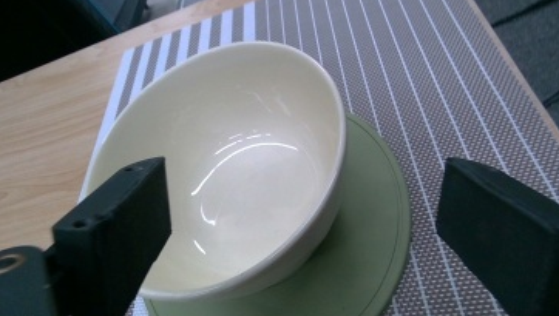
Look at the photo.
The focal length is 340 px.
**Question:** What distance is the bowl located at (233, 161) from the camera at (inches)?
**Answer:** 7.8 in.

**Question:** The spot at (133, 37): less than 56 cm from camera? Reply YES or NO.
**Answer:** YES.

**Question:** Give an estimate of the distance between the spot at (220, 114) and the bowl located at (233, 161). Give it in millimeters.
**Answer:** 28 mm.

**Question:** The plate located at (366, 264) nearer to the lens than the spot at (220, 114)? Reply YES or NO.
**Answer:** YES.

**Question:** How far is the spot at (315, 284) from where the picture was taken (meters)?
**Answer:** 0.160 m.

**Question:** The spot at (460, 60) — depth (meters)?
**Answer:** 0.200 m.

